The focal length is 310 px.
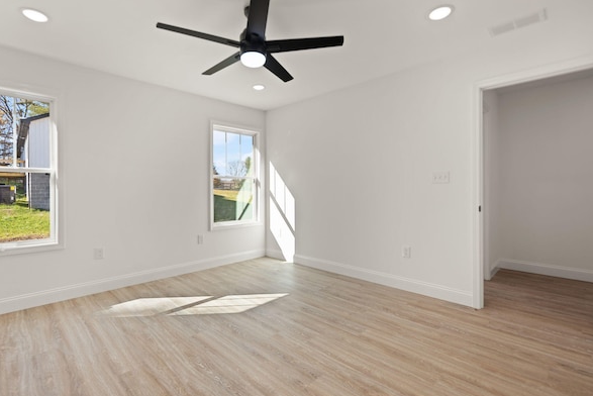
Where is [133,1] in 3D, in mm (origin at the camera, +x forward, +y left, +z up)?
(2221, 1192, 1438)

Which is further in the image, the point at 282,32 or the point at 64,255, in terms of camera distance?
the point at 64,255

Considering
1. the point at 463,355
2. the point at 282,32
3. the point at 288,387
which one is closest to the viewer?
the point at 288,387

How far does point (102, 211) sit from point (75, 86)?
4.58ft

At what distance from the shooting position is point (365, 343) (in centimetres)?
239

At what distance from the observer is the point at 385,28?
2.64m

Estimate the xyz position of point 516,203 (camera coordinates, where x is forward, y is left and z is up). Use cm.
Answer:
(461, -321, -8)

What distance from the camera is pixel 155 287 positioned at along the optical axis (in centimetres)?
365

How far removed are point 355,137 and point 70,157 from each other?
335cm

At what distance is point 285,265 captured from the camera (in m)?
4.71

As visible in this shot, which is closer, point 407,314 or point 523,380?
point 523,380

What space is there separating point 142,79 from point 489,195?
4.79 m

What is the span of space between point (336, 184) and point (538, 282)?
9.24ft

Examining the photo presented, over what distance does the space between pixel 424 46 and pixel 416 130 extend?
881mm

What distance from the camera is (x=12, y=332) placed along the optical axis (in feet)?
8.12

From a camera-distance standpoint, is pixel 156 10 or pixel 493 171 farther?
pixel 493 171

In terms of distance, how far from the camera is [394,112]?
372 cm

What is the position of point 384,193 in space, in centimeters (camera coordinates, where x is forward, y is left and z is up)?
(383, -108, 6)

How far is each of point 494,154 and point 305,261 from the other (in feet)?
10.3

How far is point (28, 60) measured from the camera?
298 centimetres

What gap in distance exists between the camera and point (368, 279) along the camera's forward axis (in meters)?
3.96

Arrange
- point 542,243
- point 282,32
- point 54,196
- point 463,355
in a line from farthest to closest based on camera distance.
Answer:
point 542,243
point 54,196
point 282,32
point 463,355

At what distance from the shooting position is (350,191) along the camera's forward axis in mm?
4170
